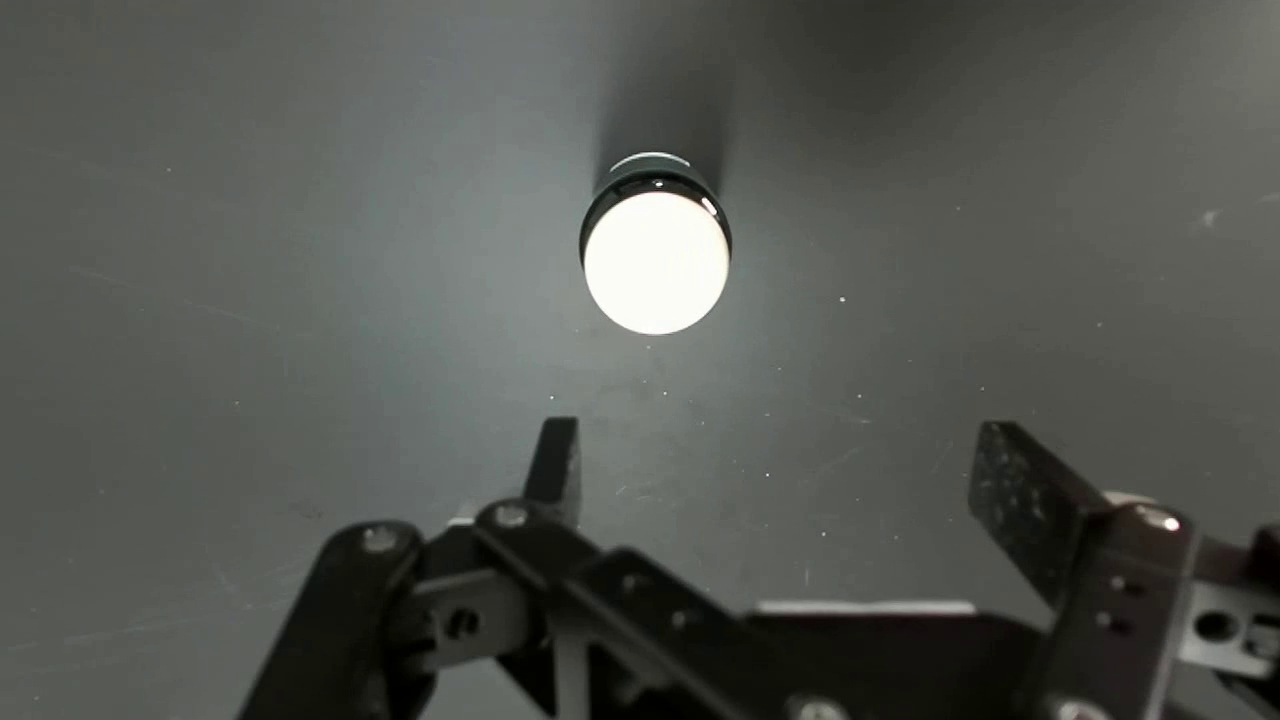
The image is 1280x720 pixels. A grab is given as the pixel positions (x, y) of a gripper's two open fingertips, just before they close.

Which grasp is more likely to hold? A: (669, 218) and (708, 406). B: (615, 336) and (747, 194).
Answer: B

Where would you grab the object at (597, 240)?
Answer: [[565, 253], [756, 231]]

